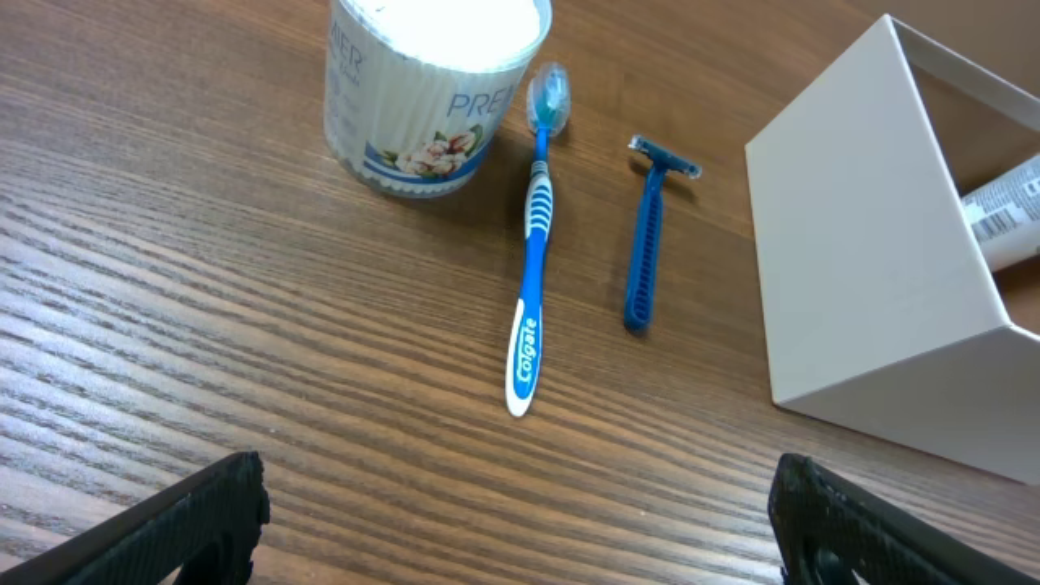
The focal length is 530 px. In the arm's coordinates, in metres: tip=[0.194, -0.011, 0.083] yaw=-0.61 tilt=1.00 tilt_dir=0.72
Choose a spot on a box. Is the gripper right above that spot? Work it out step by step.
Box: pixel (904, 358)
Going straight down, the gripper lands at: (412, 525)
Error right in the image ≈ 0.172 m
Error up in the image ≈ 0.060 m
Image right, in the arm's axes = (cos(yaw), sin(yaw)) = (cos(-0.61), sin(-0.61)) = (0.820, -0.573)
Image up, in the arm's axes = (-sin(yaw), cos(yaw)) = (0.573, 0.820)
Move = error right × image right + error up × image up = 0.172 × (0.820, -0.573) + 0.060 × (0.573, 0.820) = (0.175, -0.049) m
Goal = tip + move = (0.194, -0.011) + (0.175, -0.049) = (0.369, -0.060) m
Length of the move = √(0.175² + (-0.049)²) = 0.182 m
Lined up (within 0.02 m)? 0.182 ≥ 0.02, so no
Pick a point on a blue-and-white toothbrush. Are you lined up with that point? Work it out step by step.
Blue-and-white toothbrush: pixel (550, 88)
Going straight down, the gripper lands at: (412, 525)
Error right in the image ≈ 0.045 m
Error up in the image ≈ 0.208 m
Image right, in the arm's axes = (cos(yaw), sin(yaw)) = (cos(-0.61), sin(-0.61)) = (0.820, -0.573)
Image up, in the arm's axes = (-sin(yaw), cos(yaw)) = (0.573, 0.820)
Move = error right × image right + error up × image up = 0.045 × (0.820, -0.573) + 0.208 × (0.573, 0.820) = (0.156, 0.145) m
Goal = tip + move = (0.194, -0.011) + (0.156, 0.145) = (0.350, 0.134) m
Length of the move = √(0.156² + 0.145²) = 0.213 m
Lined up (within 0.02 m)? 0.213 ≥ 0.02, so no
